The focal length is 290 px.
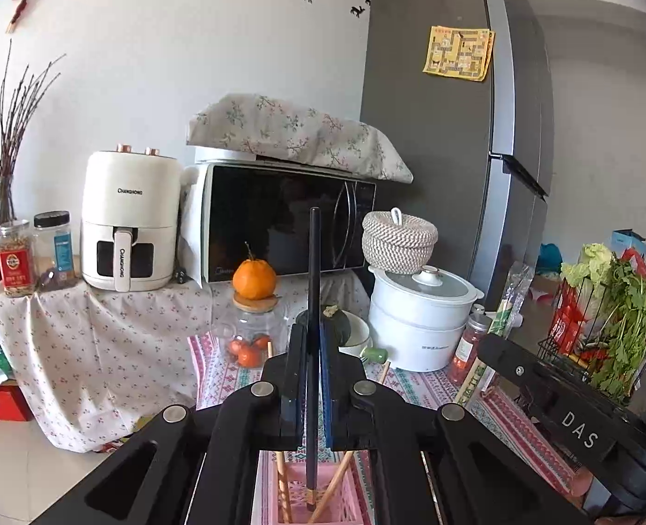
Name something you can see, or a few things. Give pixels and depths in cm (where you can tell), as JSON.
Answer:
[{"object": "black chopstick", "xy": [313, 280]}, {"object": "orange", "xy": [254, 278], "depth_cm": 49.7}]

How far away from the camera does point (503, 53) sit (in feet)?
1.768

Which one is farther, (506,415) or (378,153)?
(378,153)

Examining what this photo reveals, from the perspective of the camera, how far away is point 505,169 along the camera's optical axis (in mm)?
637

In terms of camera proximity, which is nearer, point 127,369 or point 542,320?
point 127,369

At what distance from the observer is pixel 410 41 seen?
792mm

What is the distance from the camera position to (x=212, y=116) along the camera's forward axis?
42.7 centimetres

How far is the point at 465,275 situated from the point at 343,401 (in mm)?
810

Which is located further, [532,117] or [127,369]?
[532,117]

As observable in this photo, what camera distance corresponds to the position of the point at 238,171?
534 mm

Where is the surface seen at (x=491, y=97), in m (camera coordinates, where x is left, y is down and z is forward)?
(-0.495, -0.475, 0.616)

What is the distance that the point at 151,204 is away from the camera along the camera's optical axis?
50.0 centimetres

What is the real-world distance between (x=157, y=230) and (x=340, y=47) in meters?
1.006

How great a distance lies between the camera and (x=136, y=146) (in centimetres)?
64.9

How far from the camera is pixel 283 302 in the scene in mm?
600

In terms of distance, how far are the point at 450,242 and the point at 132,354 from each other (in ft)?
3.006

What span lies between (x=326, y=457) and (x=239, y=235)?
1.489ft

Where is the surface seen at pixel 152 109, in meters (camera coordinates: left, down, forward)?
(0.502, -0.451, 0.639)
